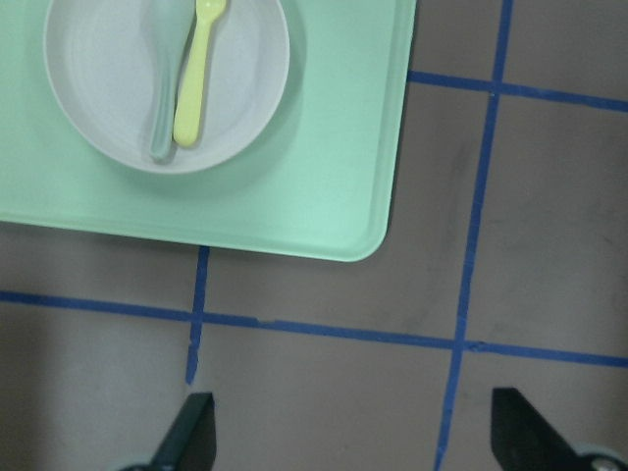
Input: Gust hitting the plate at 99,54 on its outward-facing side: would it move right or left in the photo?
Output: right
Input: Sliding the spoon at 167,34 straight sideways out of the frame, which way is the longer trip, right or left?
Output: right
